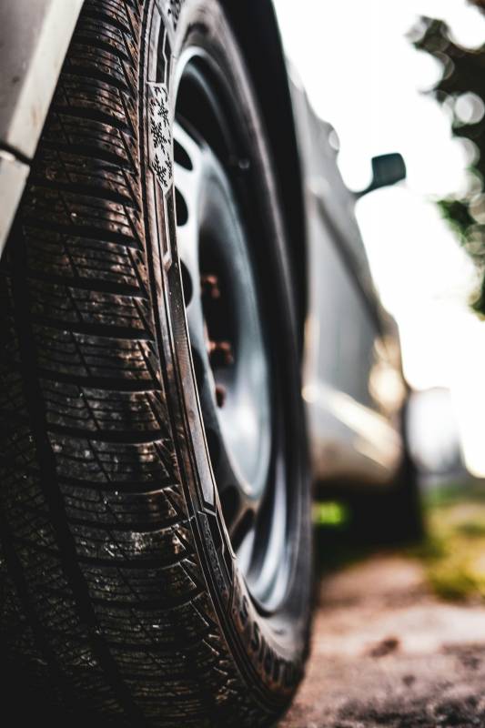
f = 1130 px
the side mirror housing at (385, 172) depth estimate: 323.8 cm
